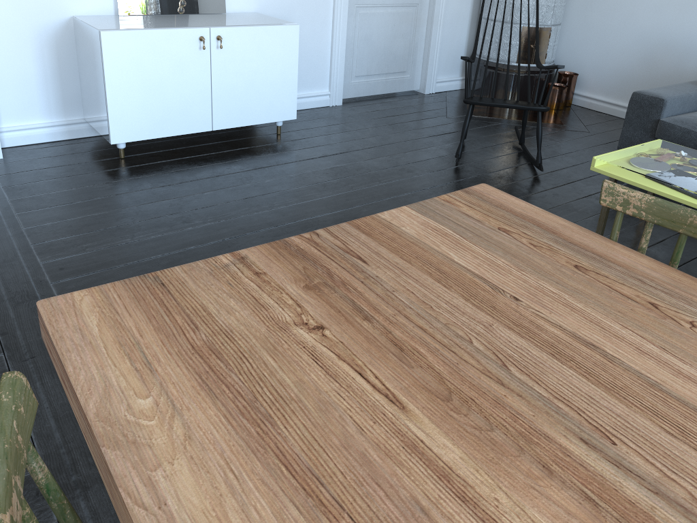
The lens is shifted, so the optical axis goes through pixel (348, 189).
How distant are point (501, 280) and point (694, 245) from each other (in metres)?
2.29

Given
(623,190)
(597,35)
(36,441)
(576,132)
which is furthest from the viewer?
(597,35)

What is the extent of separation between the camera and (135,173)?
128 inches

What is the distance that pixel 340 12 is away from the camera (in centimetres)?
454

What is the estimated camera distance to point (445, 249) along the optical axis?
1163mm

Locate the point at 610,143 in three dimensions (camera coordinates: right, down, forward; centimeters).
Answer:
(191, -34, 436)

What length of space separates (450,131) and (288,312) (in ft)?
11.8

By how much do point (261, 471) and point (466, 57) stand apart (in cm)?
325

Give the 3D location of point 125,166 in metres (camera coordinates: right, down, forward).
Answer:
(-1.24, -0.13, 3.34)

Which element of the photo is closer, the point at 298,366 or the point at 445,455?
the point at 445,455

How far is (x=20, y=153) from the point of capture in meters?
3.42

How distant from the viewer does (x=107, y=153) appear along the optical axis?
138 inches

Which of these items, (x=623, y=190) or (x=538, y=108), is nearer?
(x=623, y=190)

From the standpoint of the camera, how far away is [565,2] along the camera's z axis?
16.8ft

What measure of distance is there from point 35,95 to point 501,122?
3243 millimetres

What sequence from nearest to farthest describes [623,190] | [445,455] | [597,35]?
[445,455] → [623,190] → [597,35]

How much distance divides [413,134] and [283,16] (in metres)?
1.26

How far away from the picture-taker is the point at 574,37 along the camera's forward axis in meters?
5.28

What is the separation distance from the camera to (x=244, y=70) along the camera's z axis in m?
3.63

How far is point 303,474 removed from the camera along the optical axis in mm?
655

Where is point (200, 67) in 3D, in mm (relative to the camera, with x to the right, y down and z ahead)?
(-854, -705, 3458)

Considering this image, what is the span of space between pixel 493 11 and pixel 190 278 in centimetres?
467

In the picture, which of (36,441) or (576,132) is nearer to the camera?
(36,441)
